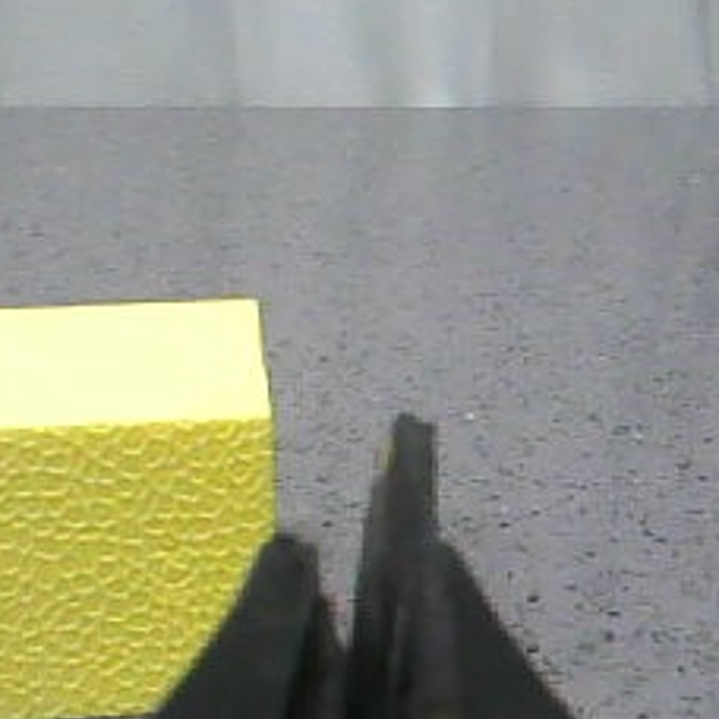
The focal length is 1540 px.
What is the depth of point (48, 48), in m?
0.78
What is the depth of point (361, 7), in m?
0.78
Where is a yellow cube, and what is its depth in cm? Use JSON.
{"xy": [102, 433], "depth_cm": 26.9}
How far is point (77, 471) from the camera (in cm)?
27.1
